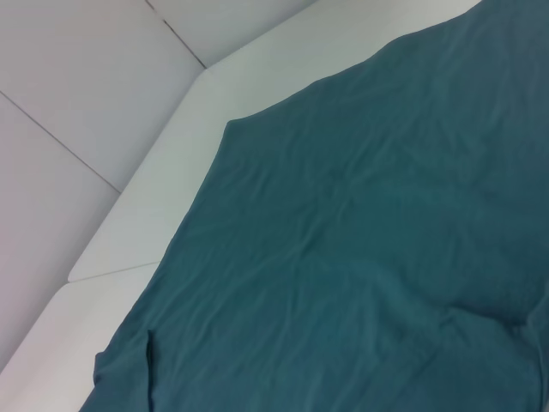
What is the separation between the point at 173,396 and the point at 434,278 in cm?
25.8

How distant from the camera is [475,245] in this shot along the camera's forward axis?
1.207ft

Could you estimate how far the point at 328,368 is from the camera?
0.379 metres

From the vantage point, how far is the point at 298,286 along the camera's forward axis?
1.524ft

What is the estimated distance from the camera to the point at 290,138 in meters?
0.677

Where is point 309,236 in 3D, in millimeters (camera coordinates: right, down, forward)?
(29, 27, 505)

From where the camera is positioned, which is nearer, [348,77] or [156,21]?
[348,77]

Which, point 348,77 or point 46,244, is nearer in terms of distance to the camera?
point 348,77

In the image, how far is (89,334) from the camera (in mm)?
691

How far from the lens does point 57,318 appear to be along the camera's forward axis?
2.653 ft

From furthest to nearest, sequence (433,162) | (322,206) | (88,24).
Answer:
1. (88,24)
2. (322,206)
3. (433,162)

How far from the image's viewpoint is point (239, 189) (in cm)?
67.6

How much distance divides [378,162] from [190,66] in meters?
0.846

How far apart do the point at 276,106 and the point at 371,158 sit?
29.6 cm

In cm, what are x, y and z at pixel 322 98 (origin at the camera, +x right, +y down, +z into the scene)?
(5.7, -14.7, 69.4)

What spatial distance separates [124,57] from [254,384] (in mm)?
900

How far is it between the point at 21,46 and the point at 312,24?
21.17 inches

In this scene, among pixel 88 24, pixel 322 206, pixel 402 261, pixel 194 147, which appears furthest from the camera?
pixel 88 24

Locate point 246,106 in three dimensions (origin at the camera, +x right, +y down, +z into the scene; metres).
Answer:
(-0.055, -0.172, 0.880)

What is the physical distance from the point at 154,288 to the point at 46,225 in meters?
0.408

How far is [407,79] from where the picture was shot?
0.580 meters

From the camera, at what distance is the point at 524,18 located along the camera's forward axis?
518 millimetres

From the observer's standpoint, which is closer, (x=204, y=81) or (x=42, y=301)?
(x=42, y=301)
